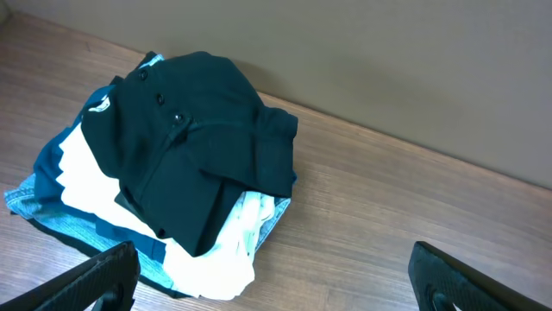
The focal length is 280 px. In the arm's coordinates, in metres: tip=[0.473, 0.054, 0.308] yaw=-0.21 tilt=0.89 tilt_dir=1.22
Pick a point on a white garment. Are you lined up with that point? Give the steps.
White garment: at (221, 255)
Spot straight below the gripper: (238, 273)
Offset right in the image ≈ -0.020 m
Offset up in the image ≈ 0.016 m
Image right, in the arm's axes = (cos(yaw), sin(yaw)) = (cos(-0.21), sin(-0.21)) = (0.978, -0.208)
Image up, in the arm's axes = (-sin(yaw), cos(yaw)) = (0.208, 0.978)
Move = offset right × image right + offset up × image up = -0.020 × (0.978, -0.208) + 0.016 × (0.208, 0.978) = (-0.016, 0.020) m
Target = tip + move = (0.473, 0.054) + (-0.016, 0.020) = (0.457, 0.074) m
Length of the move = √((-0.016)² + 0.020²) = 0.026 m
Lined up (within 0.02 m)? 0.026 ≥ 0.02, so no
